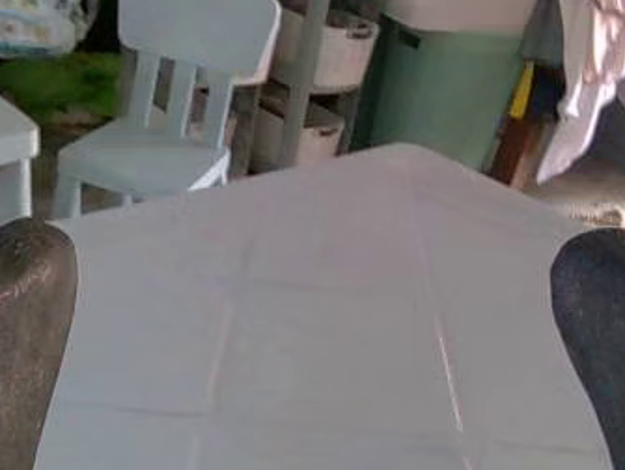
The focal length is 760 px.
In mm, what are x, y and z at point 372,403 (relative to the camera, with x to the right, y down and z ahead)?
(26, 74, 341)

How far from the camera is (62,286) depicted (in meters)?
0.10

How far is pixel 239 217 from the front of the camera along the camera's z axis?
46.2cm

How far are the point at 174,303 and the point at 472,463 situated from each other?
15.4 centimetres

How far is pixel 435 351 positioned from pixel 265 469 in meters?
0.13

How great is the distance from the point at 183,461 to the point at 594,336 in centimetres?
21.7

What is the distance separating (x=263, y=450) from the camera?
0.30 m

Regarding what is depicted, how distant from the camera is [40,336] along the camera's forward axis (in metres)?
0.09

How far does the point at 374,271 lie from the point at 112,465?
211mm

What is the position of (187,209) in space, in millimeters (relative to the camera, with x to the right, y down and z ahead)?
(-76, -16, 455)

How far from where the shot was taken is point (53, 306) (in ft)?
0.30

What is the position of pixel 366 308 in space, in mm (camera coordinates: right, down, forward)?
(28, 39, 408)

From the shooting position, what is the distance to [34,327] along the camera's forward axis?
84 mm

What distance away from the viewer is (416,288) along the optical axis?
43.8 cm

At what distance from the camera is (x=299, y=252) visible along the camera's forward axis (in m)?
0.44

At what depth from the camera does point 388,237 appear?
1.592 ft
